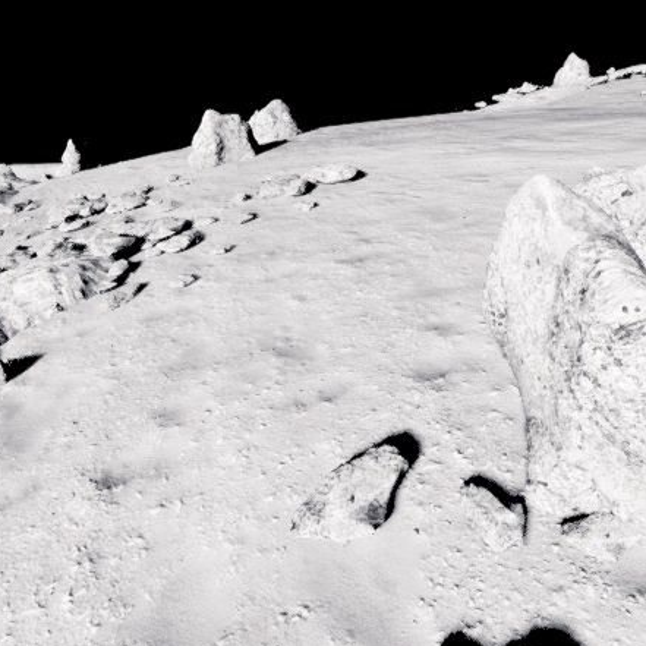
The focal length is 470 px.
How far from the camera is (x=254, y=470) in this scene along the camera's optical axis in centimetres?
540

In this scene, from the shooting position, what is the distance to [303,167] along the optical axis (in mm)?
19012

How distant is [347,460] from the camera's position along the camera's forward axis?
5.24 m

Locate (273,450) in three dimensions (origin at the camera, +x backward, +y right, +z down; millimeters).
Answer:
(-5622, -599, 1560)

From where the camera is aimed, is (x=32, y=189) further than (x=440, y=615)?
Yes

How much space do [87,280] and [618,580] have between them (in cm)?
1139

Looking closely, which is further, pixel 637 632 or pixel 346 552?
pixel 346 552

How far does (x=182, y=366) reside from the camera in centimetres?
764

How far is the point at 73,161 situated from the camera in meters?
39.7

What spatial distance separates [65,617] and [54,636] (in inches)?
6.6

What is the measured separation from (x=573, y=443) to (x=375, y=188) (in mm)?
11637

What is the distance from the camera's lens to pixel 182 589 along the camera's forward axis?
170 inches

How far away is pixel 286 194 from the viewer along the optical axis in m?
15.5

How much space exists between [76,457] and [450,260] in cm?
703

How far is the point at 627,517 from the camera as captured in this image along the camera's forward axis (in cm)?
376

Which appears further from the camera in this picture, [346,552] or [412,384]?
[412,384]

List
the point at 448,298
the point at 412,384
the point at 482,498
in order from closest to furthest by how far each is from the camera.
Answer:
the point at 482,498 → the point at 412,384 → the point at 448,298

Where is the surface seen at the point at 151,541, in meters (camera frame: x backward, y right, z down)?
(-4.87, -1.81, 2.32)

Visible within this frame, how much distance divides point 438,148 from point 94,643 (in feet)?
59.0

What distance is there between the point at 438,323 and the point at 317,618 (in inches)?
182

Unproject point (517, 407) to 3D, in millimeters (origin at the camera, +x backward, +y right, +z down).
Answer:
(-5372, 2303, 1009)

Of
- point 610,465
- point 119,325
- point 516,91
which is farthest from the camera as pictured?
point 516,91

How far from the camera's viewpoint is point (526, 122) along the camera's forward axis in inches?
823
